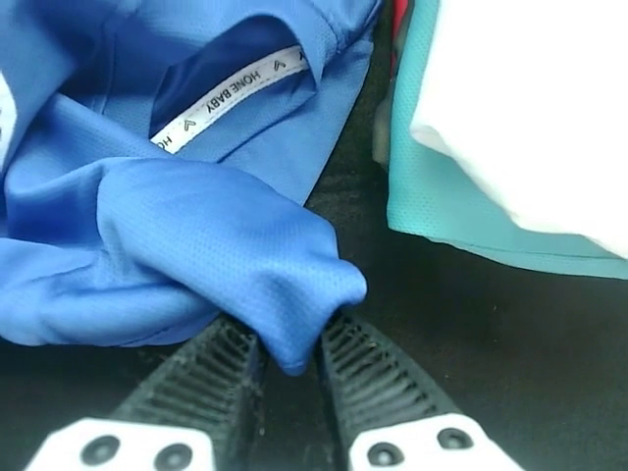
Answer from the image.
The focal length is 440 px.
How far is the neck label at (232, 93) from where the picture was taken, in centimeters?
around 17.2 cm
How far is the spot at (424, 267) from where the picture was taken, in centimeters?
around 20.0 cm
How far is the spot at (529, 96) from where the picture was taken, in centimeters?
around 12.1 cm
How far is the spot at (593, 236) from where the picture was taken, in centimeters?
around 11.7 cm
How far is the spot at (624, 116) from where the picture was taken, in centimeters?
around 12.0 cm
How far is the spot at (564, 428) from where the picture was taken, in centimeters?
around 20.1 cm
